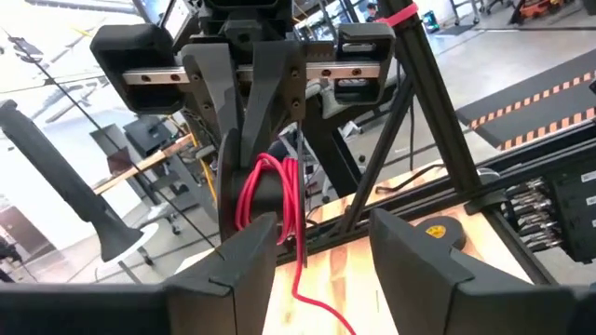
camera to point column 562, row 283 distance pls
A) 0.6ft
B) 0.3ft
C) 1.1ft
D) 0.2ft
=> C
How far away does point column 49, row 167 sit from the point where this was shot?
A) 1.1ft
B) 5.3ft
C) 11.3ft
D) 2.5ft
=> B
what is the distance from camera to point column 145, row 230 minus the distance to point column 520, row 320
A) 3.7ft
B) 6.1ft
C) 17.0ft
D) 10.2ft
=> B
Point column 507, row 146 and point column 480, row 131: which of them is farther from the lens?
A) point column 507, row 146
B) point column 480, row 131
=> B
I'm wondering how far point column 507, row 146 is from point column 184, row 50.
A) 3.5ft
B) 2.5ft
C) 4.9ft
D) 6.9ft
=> D
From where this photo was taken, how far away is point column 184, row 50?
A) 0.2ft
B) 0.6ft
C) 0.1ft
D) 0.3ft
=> B
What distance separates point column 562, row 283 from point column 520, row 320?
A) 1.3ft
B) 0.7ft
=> A
